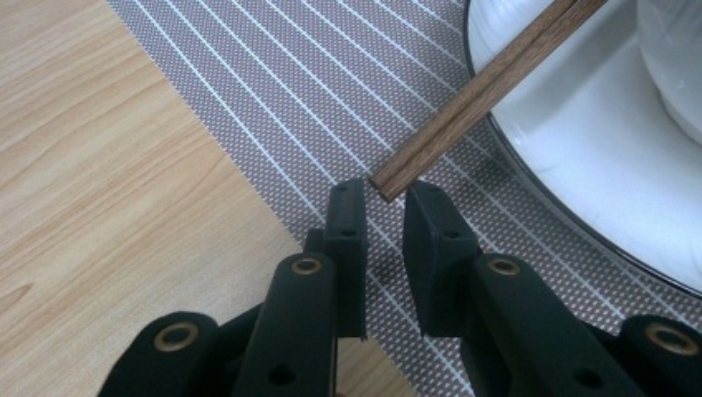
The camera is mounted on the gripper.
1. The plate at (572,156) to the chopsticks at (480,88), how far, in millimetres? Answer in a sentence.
The segment joining the plate at (572,156) and the chopsticks at (480,88) has a length of 49 millimetres.
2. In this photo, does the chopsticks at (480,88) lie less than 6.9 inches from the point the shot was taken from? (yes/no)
yes
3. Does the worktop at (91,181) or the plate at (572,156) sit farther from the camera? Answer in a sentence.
Comparing the worktop at (91,181) with the plate at (572,156), the object at greater depth is the worktop.
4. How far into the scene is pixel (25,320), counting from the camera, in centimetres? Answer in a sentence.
Relative to the camera, pixel (25,320) sits at a depth of 12.9 centimetres.
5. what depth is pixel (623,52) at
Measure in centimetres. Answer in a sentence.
Seen from the camera, pixel (623,52) lies at a depth of 13.8 centimetres.
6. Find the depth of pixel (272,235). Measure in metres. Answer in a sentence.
Pixel (272,235) lies at roughly 0.132 metres from the camera.
